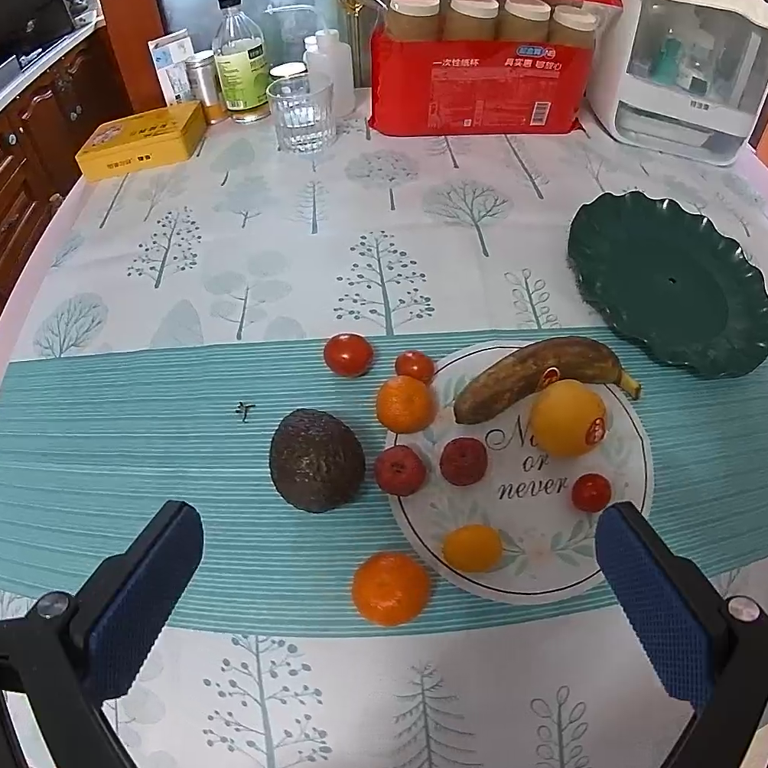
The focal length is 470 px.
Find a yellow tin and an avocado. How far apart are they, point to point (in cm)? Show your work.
Yellow tin: at (144, 140), depth: about 51.3 cm
Avocado: at (318, 460), depth: about 26.9 cm
Offset in the image plane: about 46.6 cm
Depth offset = 51.3 - 26.9 = 24.4 cm
Total distance = sqrt(offset in the image plane^2 + depth offset^2) = sqrt(46.6^2 + 24.4^2) = 52.6 cm
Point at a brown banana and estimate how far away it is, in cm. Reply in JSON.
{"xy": [538, 375], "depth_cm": 33.2}
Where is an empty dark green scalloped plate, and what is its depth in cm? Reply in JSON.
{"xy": [676, 288], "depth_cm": 40.7}
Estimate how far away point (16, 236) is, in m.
1.132
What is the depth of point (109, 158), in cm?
52.3
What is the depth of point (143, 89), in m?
0.586
